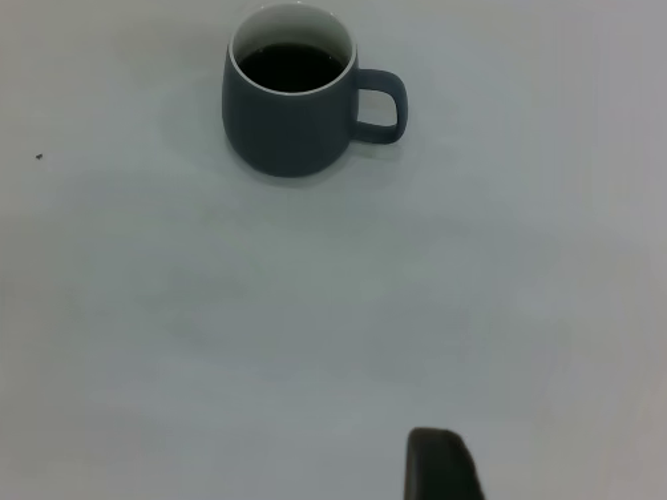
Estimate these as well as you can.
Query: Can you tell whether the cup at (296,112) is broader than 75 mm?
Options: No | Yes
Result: Yes
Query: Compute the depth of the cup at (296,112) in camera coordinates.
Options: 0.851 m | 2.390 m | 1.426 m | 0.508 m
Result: 0.508 m
